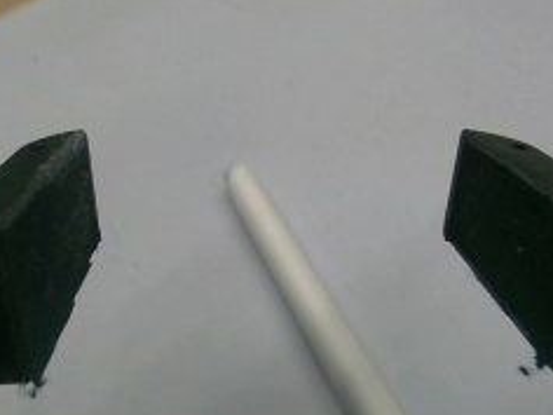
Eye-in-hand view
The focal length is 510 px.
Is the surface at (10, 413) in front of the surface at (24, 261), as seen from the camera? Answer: No
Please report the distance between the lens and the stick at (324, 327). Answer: 0.160 m.
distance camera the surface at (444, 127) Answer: Around 0.209 m.
